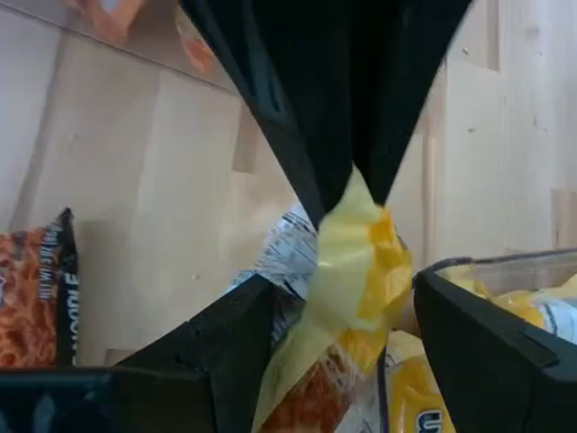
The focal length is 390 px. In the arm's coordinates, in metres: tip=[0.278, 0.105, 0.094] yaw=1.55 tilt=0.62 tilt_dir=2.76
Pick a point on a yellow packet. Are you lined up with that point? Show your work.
Yellow packet: pixel (319, 380)
Going straight down, the gripper lands at: (345, 288)
Gap right in the picture ≈ -0.011 m
Gap up in the picture ≈ -0.022 m
Picture right, in the arm's axes = (cos(yaw), sin(yaw)) = (cos(1.55), sin(1.55)) = (0.021, 1.000)
Picture up, in the arm's axes = (-sin(yaw), cos(yaw)) = (-1.000, 0.021)
Move = gap right * picture right + gap up * picture up = -0.011 * (0.021, 1.000) + (-0.022) * (-1.000, 0.021) = (0.022, -0.011) m
New position = tip + move = (0.278, 0.105) + (0.022, -0.011) = (0.300, 0.094) m
Distance to move = sqrt(0.022^2 + (-0.011)^2) = 0.025 m
Lined up (within 0.02 m)? 0.025 >= 0.02, so no
